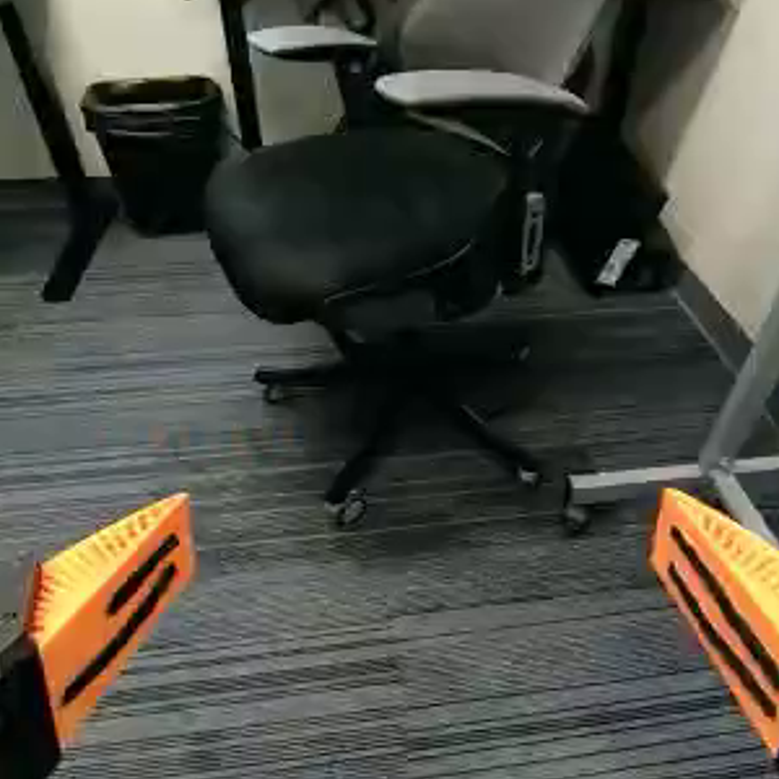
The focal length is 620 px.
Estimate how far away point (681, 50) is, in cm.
163.9
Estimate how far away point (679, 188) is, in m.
1.69
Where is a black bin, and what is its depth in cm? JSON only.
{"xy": [159, 128], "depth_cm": 174.8}
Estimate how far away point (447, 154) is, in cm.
106.2
